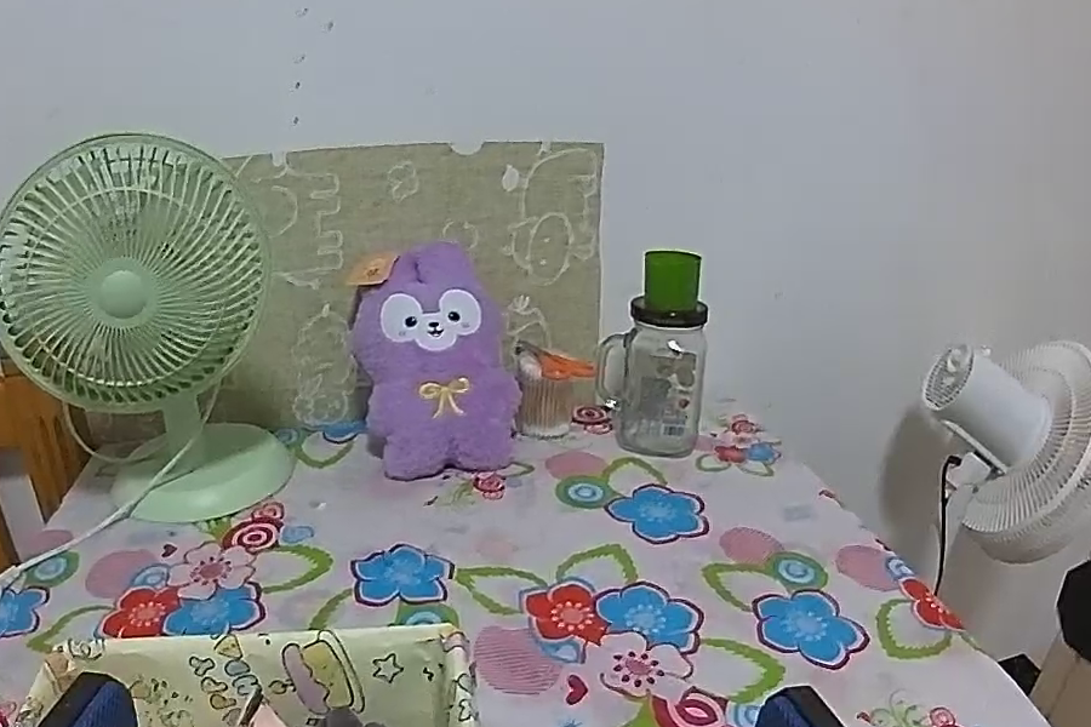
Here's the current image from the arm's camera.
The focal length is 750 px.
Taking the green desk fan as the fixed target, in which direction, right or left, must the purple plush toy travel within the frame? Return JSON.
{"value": "left"}
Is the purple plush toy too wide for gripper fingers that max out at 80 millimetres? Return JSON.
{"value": true}
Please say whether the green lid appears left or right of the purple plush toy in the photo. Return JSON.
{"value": "right"}
